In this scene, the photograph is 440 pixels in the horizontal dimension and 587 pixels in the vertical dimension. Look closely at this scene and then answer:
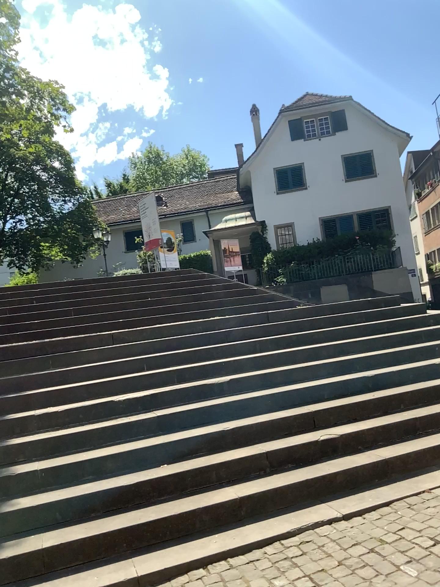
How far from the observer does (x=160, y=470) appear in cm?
351

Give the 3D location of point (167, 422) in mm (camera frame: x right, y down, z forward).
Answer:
(-452, 1097, 4121)

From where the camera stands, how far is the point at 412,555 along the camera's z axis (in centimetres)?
252

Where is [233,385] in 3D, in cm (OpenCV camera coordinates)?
(13, 92, 480)

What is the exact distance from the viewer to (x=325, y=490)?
3365 mm

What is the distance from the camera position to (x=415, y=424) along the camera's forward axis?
4219 millimetres

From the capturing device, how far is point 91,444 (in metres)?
3.79

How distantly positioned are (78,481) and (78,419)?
800 millimetres

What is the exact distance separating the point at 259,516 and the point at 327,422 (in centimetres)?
127

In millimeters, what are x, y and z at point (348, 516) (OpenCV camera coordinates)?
(790, 1388, 3029)

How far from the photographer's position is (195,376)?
195 inches

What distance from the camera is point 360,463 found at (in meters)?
3.66

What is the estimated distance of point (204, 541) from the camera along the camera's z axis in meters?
2.90

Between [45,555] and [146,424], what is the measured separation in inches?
55.2

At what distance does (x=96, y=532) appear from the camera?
2959 millimetres
